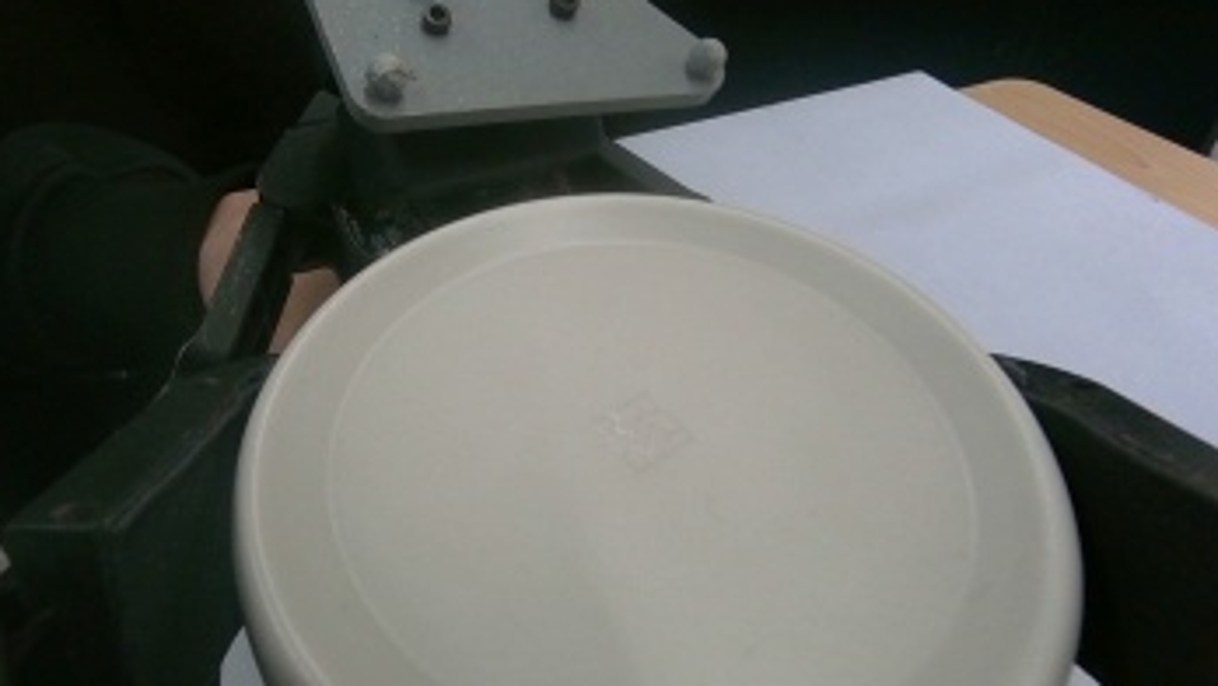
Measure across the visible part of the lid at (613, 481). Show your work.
Actual span ~ 7.6 cm
Endpoints: (239, 481), (1058, 481)
Apparent span = 1058 - 239 = 819 px
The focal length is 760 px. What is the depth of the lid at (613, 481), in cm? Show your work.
Distance = focal length * actual span / apparent span = 760 * 7.6 / 819 = 7.1 cm
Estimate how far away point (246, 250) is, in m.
0.15
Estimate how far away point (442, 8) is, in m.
0.12
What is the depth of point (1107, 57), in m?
1.17
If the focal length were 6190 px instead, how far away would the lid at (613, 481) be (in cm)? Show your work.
Distance = focal length * actual span / apparent span = 6190 * 7.6 / 819 = 57.4 cm
